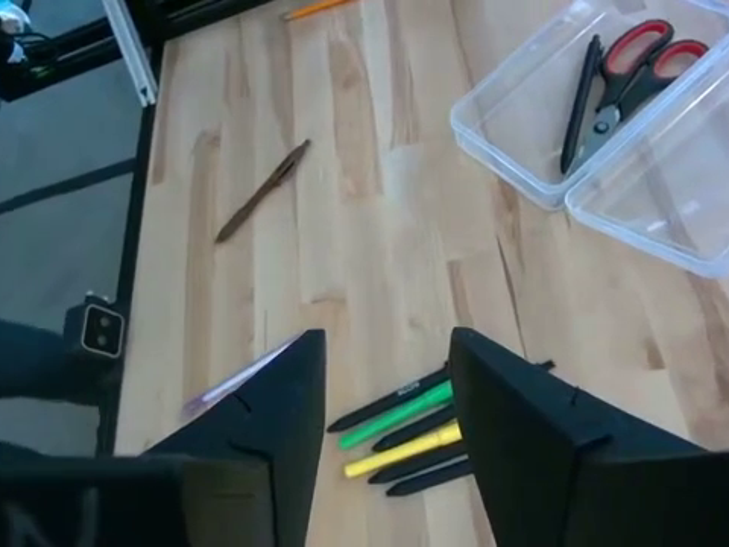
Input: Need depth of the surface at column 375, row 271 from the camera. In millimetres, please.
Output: 430 millimetres
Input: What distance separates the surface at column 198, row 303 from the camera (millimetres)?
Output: 473 millimetres
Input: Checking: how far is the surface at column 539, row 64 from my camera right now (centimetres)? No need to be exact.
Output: 46 centimetres
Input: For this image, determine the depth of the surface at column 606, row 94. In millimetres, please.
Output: 426 millimetres
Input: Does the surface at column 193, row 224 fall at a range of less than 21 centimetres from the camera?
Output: No
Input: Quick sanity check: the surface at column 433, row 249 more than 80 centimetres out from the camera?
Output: No
